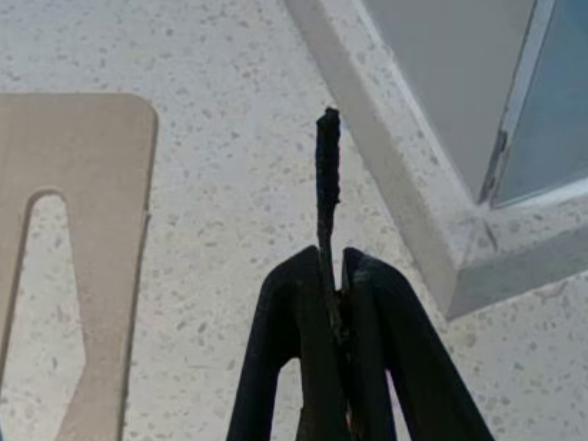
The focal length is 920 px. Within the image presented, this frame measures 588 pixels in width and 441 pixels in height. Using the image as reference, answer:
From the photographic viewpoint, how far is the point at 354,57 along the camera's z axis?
0.408m

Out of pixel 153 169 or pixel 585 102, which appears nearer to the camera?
pixel 585 102

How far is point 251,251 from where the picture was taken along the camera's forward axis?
1.351 ft

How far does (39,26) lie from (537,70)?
282mm

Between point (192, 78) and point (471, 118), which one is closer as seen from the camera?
point (471, 118)

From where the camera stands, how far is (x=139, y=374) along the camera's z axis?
0.381 metres

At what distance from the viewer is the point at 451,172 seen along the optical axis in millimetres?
373

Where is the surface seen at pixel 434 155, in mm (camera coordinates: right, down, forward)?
(56, -25, 379)

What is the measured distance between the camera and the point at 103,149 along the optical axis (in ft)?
1.430

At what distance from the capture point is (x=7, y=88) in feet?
1.499

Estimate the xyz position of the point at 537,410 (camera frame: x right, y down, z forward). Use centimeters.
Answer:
(10.0, 7.9, 38.0)

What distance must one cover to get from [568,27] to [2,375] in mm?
257

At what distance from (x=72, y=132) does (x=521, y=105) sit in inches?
8.85

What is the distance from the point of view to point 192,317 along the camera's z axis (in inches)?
15.57

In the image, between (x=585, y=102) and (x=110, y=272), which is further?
(x=110, y=272)

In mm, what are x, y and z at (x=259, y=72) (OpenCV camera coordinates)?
(-18, -72, 461)

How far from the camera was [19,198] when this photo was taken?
421 millimetres

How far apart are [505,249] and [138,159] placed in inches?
6.90

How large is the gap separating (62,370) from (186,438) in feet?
0.202

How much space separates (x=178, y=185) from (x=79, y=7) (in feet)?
0.401

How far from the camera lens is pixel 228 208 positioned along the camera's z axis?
423 millimetres
